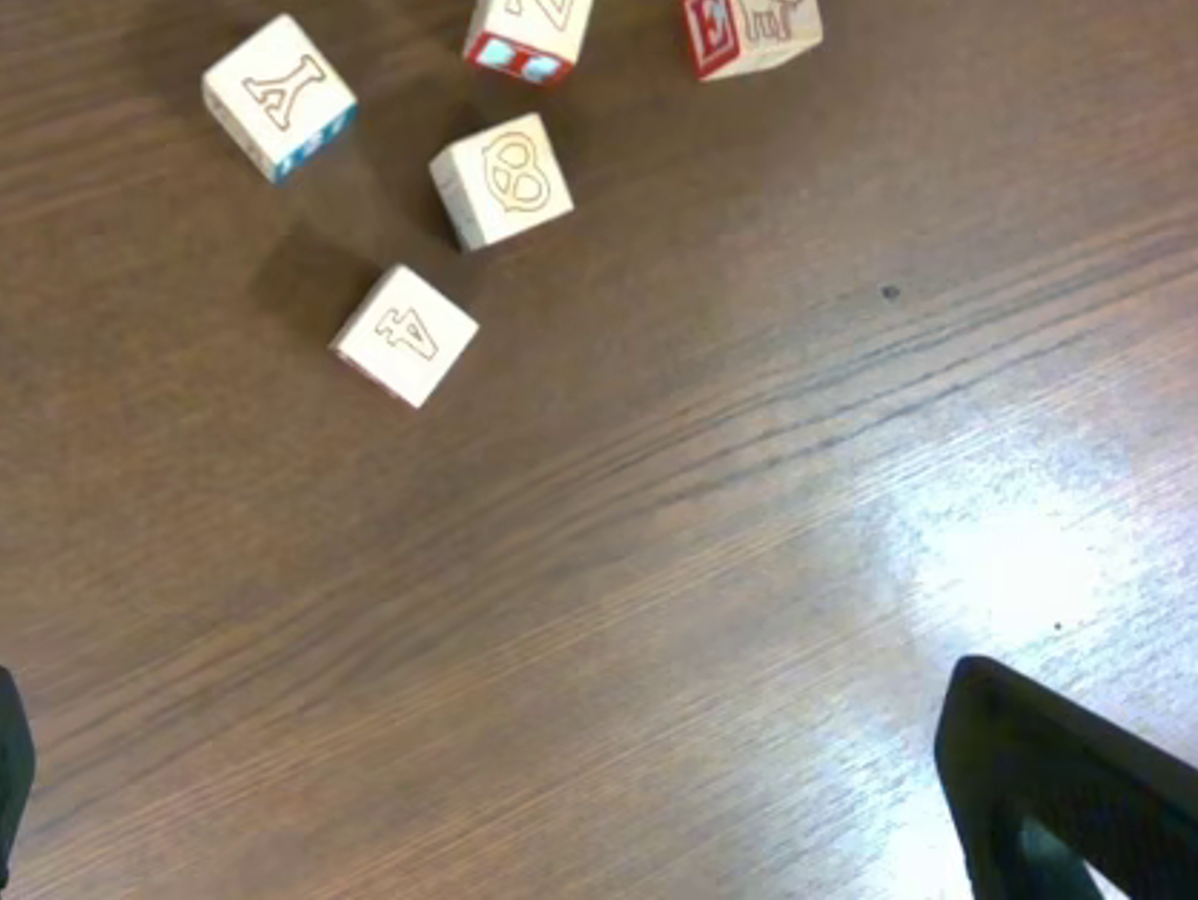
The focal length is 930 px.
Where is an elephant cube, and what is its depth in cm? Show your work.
Pixel: (752, 12)
Edges: (685, 28), (817, 0)
Size in pixels = √((817 - 685)² + (28 - 0)²) = 135 px
Actual size ≈ 4.2 cm
Depth = focal length · actual size / size in pixels = 930 · 4.2 / 135 = 28.9 cm
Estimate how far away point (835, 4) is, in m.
0.332
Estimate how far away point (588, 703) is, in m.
0.315
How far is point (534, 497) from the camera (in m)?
0.308
